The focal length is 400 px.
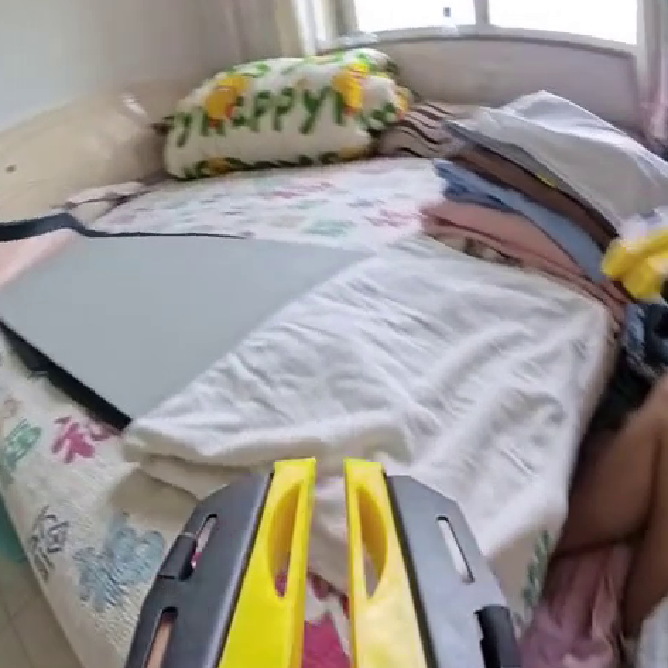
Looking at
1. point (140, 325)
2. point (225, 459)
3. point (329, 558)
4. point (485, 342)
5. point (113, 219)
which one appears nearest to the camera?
point (329, 558)

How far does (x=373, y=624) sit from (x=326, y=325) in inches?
13.95

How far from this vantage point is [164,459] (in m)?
0.33

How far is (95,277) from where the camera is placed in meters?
0.87

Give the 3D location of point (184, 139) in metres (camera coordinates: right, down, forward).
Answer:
(-0.685, -0.967, 1.768)

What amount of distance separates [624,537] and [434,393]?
436 mm

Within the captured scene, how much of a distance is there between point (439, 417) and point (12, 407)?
642 mm

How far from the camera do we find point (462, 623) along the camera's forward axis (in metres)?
0.06

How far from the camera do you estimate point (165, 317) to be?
0.59 m

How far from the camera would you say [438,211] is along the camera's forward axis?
2.452ft

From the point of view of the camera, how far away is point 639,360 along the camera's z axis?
730mm

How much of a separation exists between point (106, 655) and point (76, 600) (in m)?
0.06

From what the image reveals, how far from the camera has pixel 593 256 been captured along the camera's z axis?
58.6 centimetres

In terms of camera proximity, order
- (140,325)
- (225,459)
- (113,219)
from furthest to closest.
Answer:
(113,219) → (140,325) → (225,459)

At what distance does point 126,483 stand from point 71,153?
2235mm

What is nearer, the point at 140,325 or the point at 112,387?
the point at 112,387

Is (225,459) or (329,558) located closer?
(329,558)

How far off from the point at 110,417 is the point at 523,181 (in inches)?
28.50

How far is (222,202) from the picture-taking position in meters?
1.27

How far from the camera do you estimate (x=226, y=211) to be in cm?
115.7

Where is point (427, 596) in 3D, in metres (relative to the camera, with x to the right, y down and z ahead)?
(0.019, 0.051, 0.065)

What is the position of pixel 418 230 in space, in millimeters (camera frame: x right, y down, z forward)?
(166, -210, 791)

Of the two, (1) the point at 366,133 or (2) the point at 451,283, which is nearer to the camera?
(2) the point at 451,283
